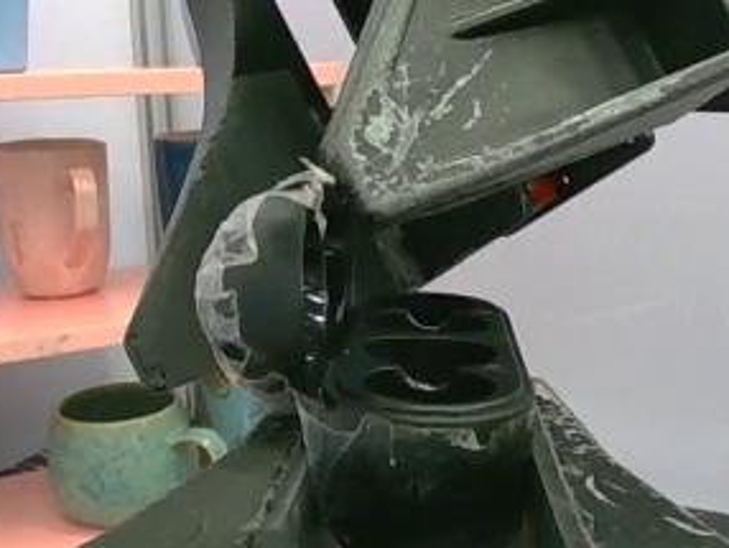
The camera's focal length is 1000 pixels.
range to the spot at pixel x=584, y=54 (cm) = 16.3
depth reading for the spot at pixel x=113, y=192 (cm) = 102.3
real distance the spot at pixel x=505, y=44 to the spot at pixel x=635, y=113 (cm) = 2.3
